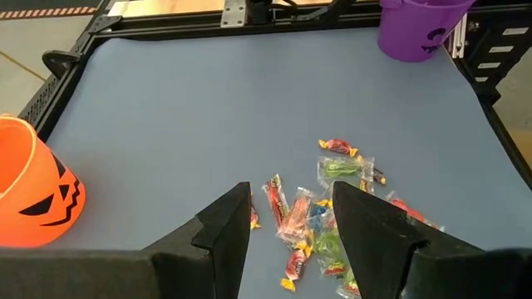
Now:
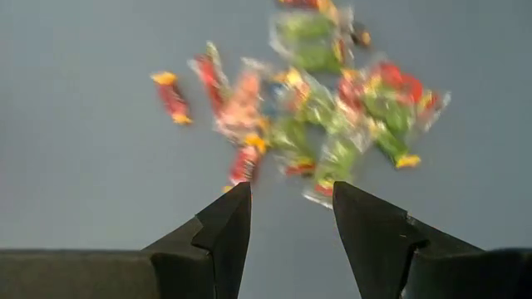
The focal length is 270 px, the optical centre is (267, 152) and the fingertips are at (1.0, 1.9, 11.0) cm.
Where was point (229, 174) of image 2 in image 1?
[285, 269]
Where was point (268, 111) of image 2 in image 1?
[313, 226]
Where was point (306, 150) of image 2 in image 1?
[339, 258]
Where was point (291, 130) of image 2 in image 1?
[329, 242]
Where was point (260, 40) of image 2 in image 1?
[310, 175]
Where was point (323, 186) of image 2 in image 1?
[351, 287]
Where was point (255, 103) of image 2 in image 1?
[305, 220]
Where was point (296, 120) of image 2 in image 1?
[333, 235]
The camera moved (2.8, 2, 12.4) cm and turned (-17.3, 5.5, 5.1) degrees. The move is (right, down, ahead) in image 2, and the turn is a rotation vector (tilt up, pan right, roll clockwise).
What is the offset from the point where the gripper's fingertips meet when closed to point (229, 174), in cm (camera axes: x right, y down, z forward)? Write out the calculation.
Same point in image 1: (285, 269)
Lens distortion: small
With the camera's turn undone = (285, 269) rotated by (17.3, -5.5, -5.1) degrees = (265, 180)
Parallax in x = 265 - 229 = 36 px
Pixels from centre = 265 - 267 = -2 px
Depth = (focal length * move right - pixels from centre * move ahead) / parallax = (270 * 2.8 - (-2) * 12.4) / 36 = (756 - (-24.8)) / 36 = 780.8 / 36 = 21.7 cm
Right of the camera = (x - centre x) * depth / focal length = (229 - 267) * 21.7 / 270 = -3.1 cm
Down from the camera = (y - centre y) * depth / focal length = (174 - 152) * 21.7 / 270 = 1.8 cm
From the fingertips = (right, down, depth) - fingertips = (-3.1, 1.8, 21.7) - (1.0, 1.9, 11.0) = (-4.1, -0.1, 10.7) cm
Between the fingers? no
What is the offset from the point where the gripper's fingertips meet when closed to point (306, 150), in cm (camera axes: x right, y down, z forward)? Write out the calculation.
Same point in image 1: (339, 258)
Lens distortion: small, but the point shifts too little to triangulate reliably
Estimated depth ≈ 22.0 cm
Right of the camera = (x - centre x) * depth / focal length = (306 - 267) * 22.0 / 270 = 3.2 cm
Down from the camera = (y - centre y) * depth / focal length = (150 - 152) * 22.0 / 270 = -0.2 cm
From the fingertips = (right, down, depth) - fingertips = (3.2, -0.2, 22.0) - (1.0, 1.9, 11.0) = (2.2, -2.1, 11.0) cm
Between the fingers? no
